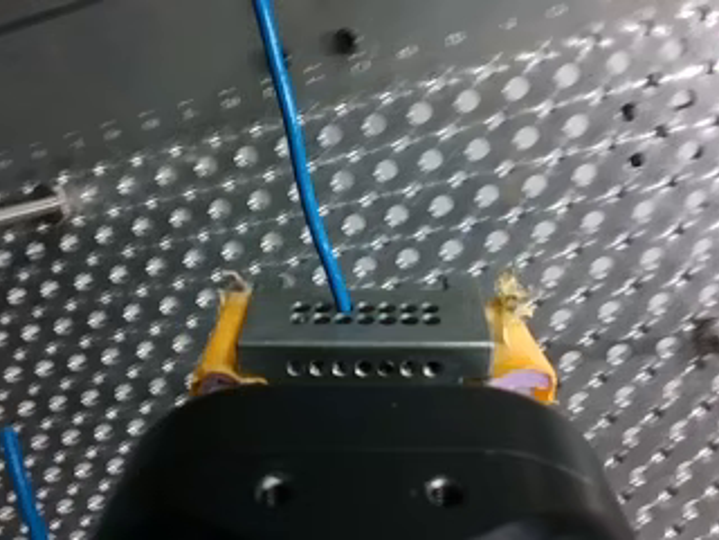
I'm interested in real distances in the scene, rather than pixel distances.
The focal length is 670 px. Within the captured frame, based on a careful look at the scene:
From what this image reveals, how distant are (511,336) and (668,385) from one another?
20.6 centimetres

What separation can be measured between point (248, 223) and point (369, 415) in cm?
23.8

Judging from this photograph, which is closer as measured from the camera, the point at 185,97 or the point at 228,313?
the point at 228,313

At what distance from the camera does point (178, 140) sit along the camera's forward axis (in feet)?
1.00

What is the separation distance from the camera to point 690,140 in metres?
0.27

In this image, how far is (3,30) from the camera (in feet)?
1.01

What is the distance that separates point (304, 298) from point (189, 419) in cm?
4.8

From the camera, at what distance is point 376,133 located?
0.29 meters

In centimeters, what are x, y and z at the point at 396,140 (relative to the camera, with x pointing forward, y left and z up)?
(28.8, -1.6, 5.5)

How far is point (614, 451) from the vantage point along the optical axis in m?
0.30

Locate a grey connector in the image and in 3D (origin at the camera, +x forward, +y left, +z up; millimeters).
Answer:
(360, 336), at (114, 0, -11)

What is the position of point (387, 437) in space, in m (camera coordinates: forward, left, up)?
(0.078, -0.003, -0.020)

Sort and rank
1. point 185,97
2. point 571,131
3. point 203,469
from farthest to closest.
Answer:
point 185,97 > point 571,131 > point 203,469

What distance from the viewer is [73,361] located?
350 millimetres

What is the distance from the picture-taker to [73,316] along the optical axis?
341 millimetres

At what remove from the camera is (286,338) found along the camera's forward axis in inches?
4.52

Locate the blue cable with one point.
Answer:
[295,158]

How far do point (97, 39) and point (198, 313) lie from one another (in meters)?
0.13

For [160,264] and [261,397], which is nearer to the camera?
[261,397]
